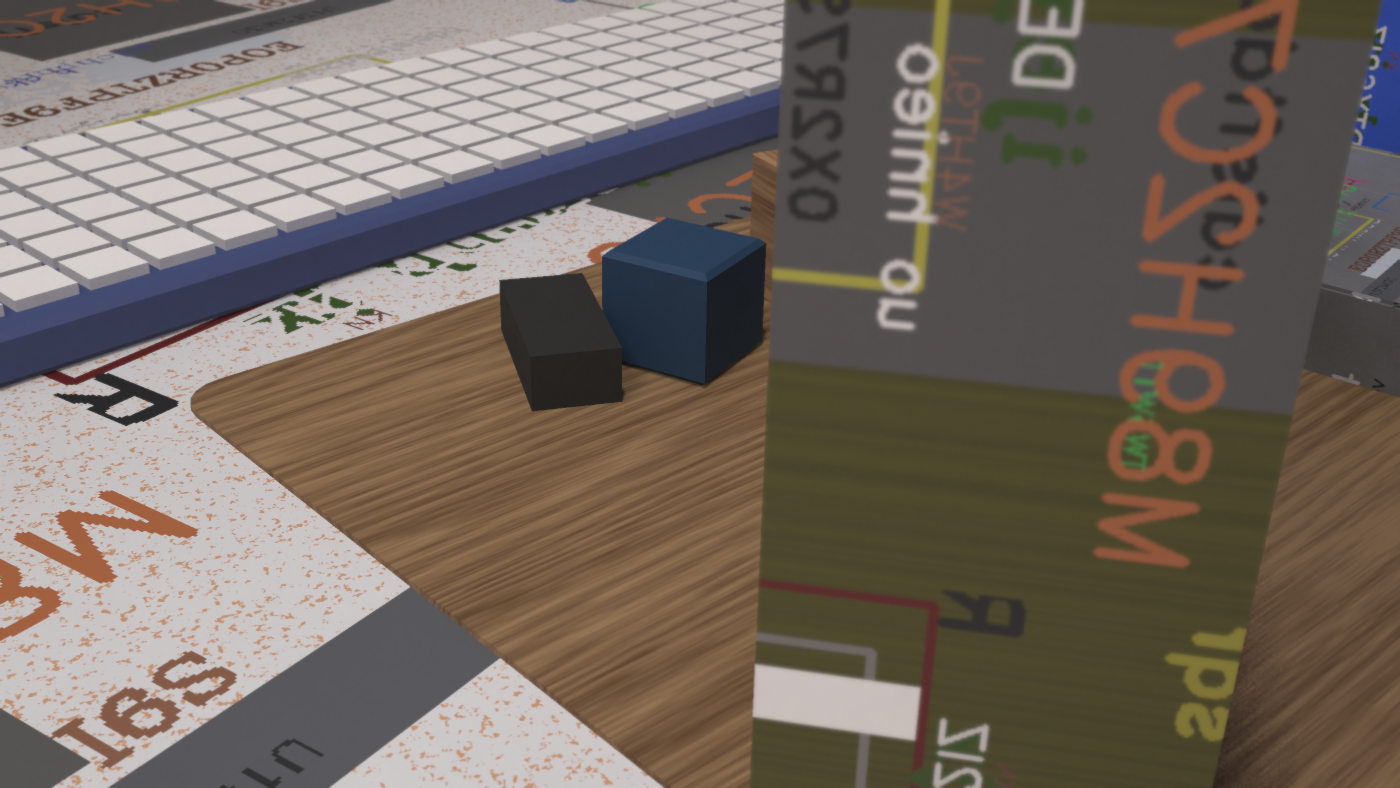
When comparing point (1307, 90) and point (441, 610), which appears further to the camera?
point (441, 610)

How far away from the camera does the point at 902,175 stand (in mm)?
164

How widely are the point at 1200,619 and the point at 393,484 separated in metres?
0.196

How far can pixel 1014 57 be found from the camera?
156mm

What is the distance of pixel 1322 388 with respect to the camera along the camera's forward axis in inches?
15.06

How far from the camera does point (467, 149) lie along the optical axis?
48.5cm

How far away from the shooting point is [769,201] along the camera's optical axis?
411mm

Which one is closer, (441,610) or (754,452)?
(441,610)

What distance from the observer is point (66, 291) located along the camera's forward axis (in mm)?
385

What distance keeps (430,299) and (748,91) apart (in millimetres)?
176

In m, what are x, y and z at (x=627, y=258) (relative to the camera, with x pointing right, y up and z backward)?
(-0.017, 0.032, -0.373)

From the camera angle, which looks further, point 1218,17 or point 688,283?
point 688,283

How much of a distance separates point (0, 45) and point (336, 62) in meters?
0.142

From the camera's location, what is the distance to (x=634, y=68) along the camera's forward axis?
0.570 meters

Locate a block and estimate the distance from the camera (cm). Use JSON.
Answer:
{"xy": [685, 298], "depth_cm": 36.8}

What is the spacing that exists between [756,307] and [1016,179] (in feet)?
0.752

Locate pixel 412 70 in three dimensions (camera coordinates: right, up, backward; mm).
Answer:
(-103, 116, -562)

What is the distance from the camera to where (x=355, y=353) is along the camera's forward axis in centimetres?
38.9
